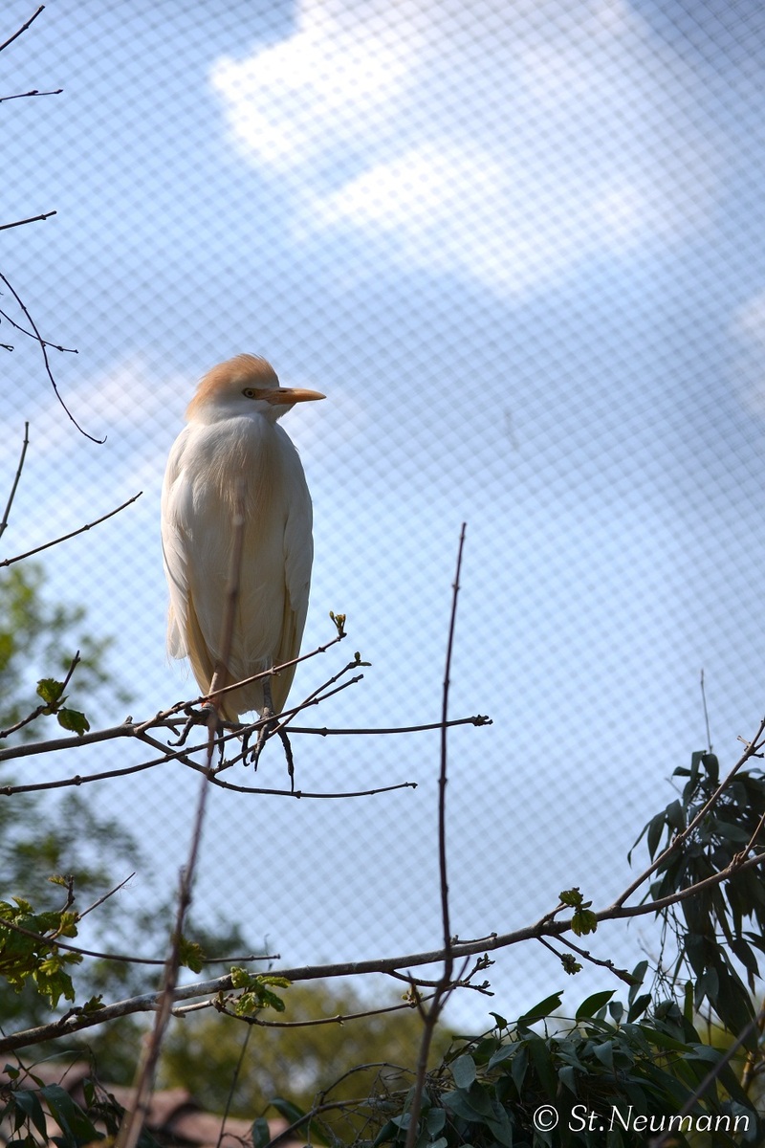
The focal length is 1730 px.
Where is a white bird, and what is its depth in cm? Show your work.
Position in the image: (207, 534)
Edge pixels: (237, 355), (237, 717)
Apparent size = 717 − 355 = 362 px
True size ≈ 36.0 cm
Depth = focal length × true size / apparent size = 1730 × 36.0 / 362 = 172.0 cm
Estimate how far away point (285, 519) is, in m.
1.735
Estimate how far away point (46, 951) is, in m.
1.118
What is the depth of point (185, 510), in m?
1.683
